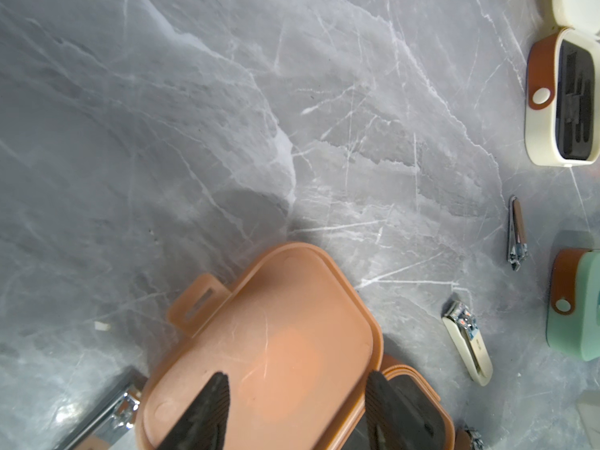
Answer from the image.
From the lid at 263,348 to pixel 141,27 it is 0.144m.
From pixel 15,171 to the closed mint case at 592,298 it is 0.449m.
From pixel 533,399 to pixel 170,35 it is 0.436m.
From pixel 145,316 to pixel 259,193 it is 0.075m.
